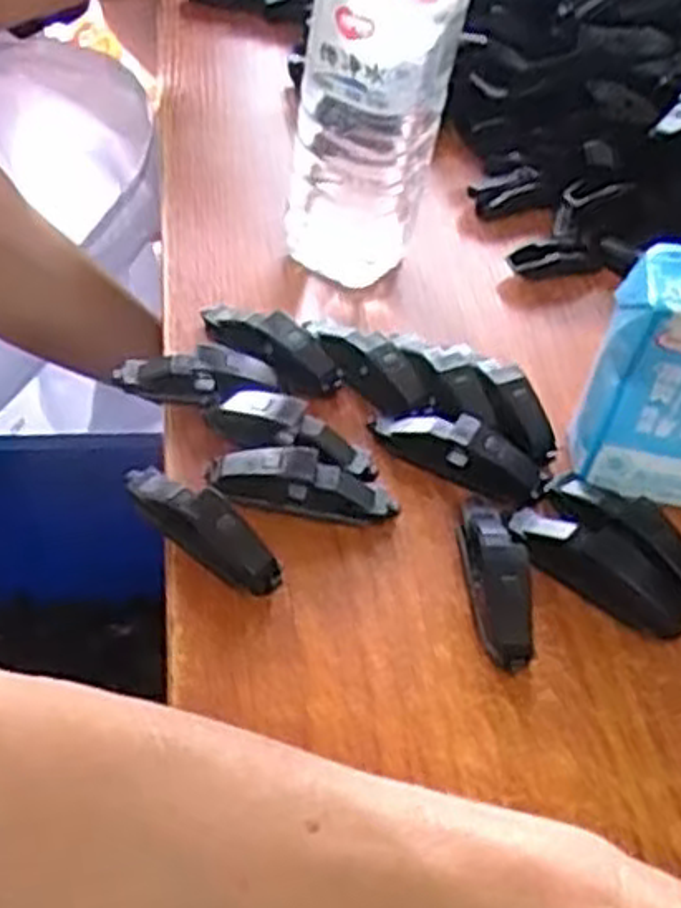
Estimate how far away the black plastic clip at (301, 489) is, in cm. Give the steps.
Edges: (208, 471), (398, 506)
Physical size ≈ 8.1 cm
Size in the image = sqrt((398 - 208)^2 + (506 - 471)^2) = 193 px
Focal length ≈ 1050 px
Distance = focal length * physical size / size in the image = 1050 * 8.1 / 193 = 44.1 cm
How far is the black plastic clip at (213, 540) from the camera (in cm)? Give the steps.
Edges: (132, 470), (279, 587)
Physical size ≈ 7.5 cm
Size in the image = sqrt((279 - 132)^2 + (587 - 470)^2) = 188 px
Distance = focal length * physical size / size in the image = 1050 * 7.5 / 188 = 41.9 cm
